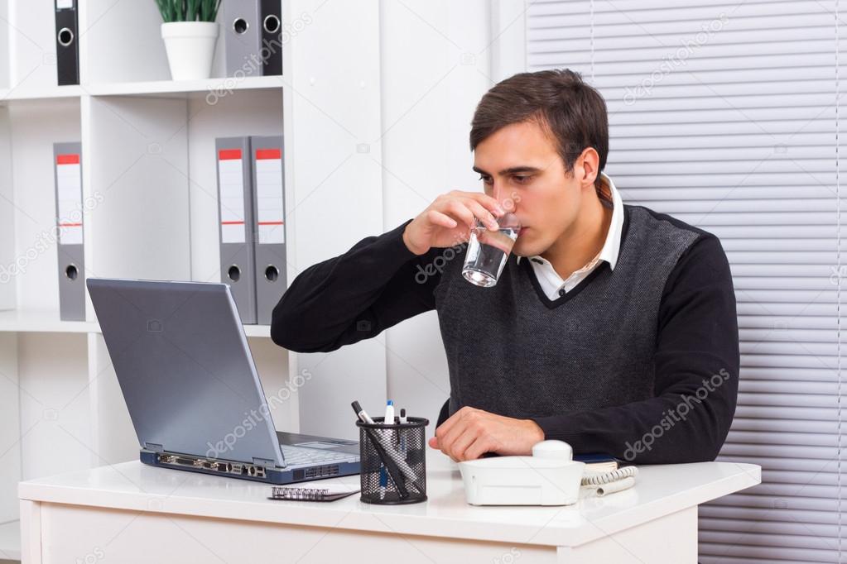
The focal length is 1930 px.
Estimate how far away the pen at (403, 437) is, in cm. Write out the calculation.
Edges: (404, 408), (404, 455)
Actual size across the line of sight ≈ 6.1 cm
Apparent size = 455 - 408 = 47 px
Distance = focal length * actual size / apparent size = 1930 * 6.1 / 47 = 250.5 cm
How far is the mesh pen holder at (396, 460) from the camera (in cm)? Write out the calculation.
Edges: (398, 417), (398, 504)
Actual size across the line of sight ≈ 11.4 cm
Apparent size = 504 - 417 = 87 px
Distance = focal length * actual size / apparent size = 1930 * 11.4 / 87 = 252.9 cm
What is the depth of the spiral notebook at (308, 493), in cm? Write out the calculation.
Edges: (271, 490), (359, 493)
Actual size across the line of sight ≈ 11.8 cm
Apparent size = sqrt((359 - 271)^2 + (493 - 490)^2) = 88 px
Distance = focal length * actual size / apparent size = 1930 * 11.8 / 88 = 258.8 cm
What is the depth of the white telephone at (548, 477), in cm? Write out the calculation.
Edges: (471, 504), (635, 467)
Actual size across the line of sight ≈ 21.1 cm
Apparent size = sqrt((635 - 471)^2 + (504 - 467)^2) = 168 px
Distance = focal length * actual size / apparent size = 1930 * 21.1 / 168 = 242.4 cm
